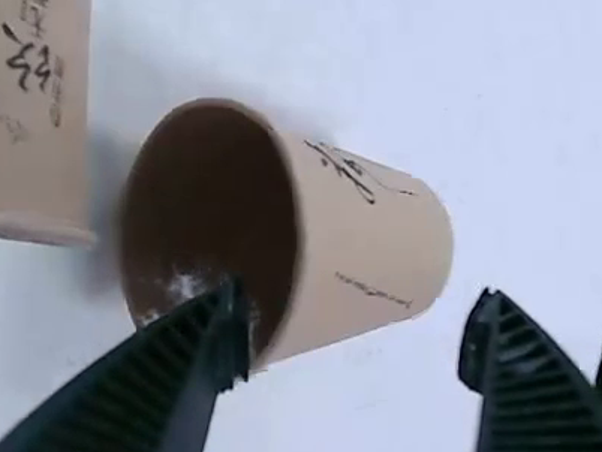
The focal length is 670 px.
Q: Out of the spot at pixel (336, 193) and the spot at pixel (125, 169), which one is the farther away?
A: The spot at pixel (125, 169)
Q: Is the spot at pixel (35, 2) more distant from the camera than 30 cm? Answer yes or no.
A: No
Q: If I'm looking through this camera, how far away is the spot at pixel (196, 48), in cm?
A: 21.1 cm
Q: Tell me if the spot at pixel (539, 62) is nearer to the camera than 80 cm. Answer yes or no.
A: Yes
